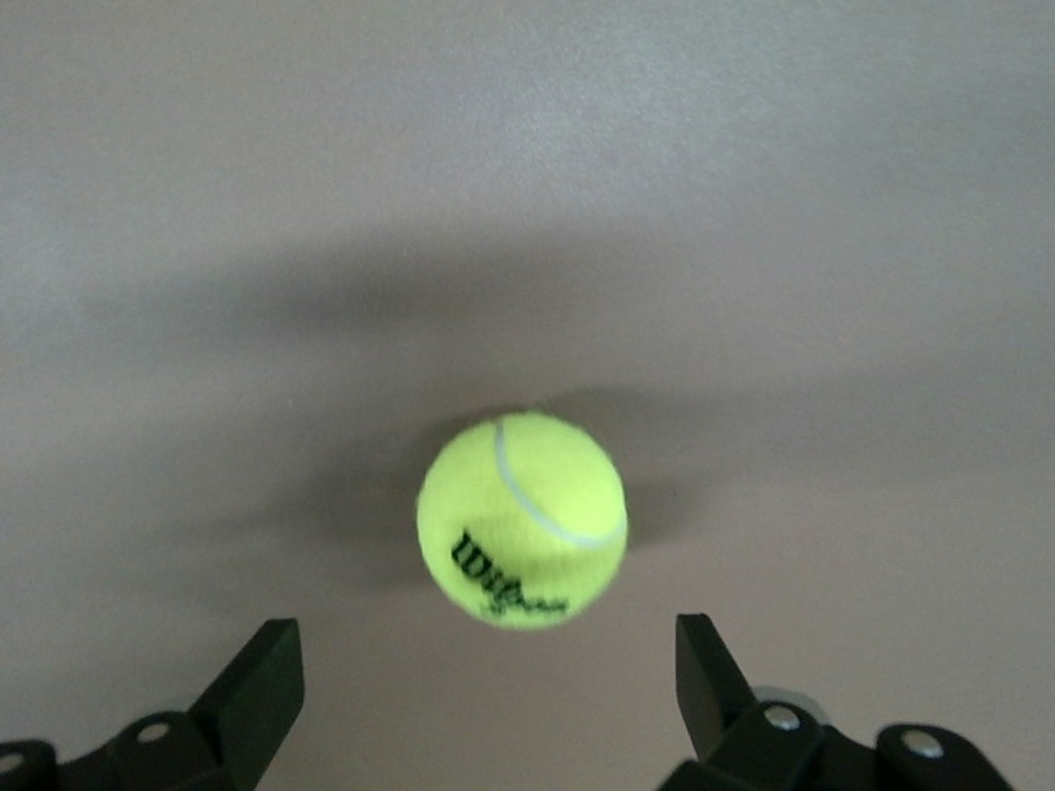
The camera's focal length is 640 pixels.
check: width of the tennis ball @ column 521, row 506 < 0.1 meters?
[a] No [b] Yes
[b]
